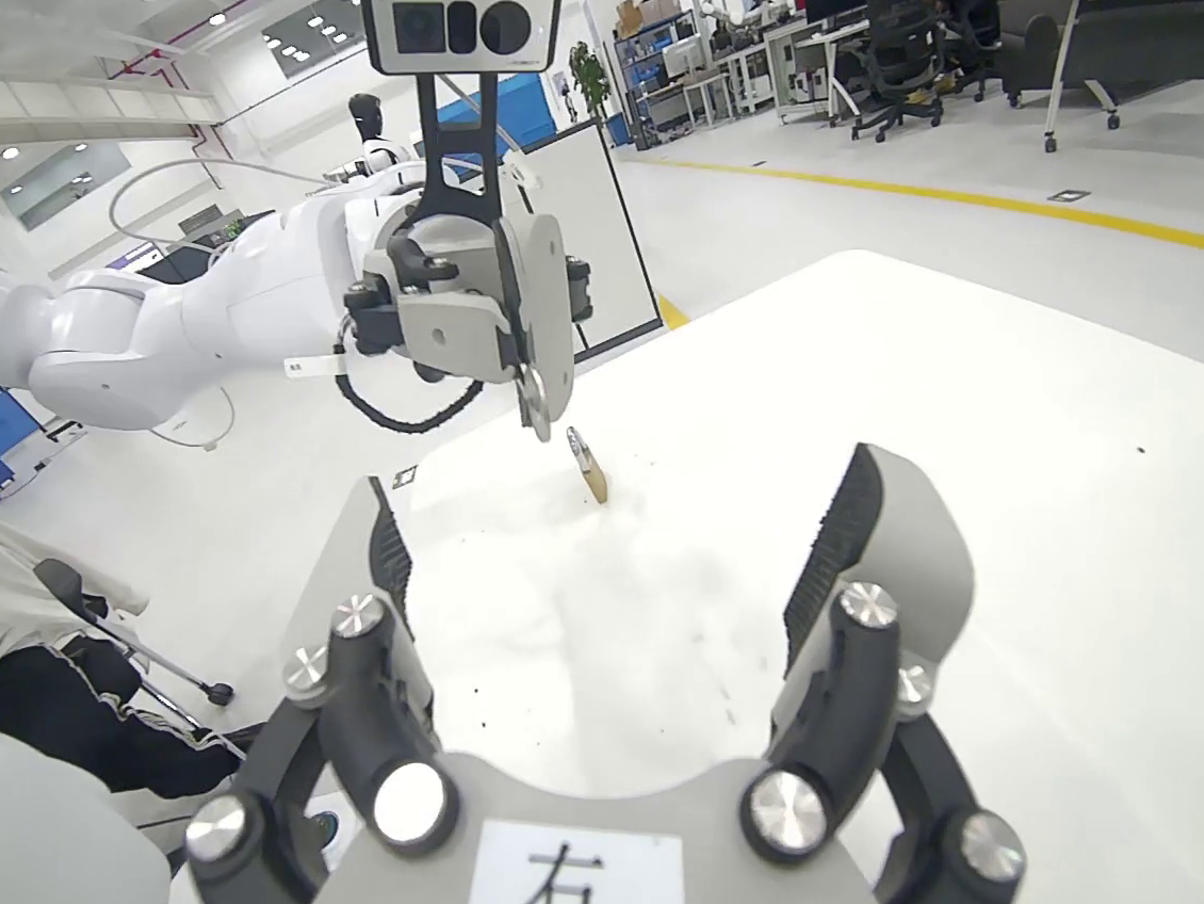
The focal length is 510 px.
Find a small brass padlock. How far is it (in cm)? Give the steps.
Location: (588, 470)
Endpoints: (566, 429), (607, 499)
Size in the image = sqrt((607 - 566)^2 + (499 - 429)^2) = 81 px
True size ≈ 7.0 cm
Depth = focal length * true size / size in the image = 510 * 7.0 / 81 = 44.1 cm
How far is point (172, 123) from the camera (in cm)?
510.6
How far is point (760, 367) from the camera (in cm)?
49.3
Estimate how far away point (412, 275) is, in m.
0.202
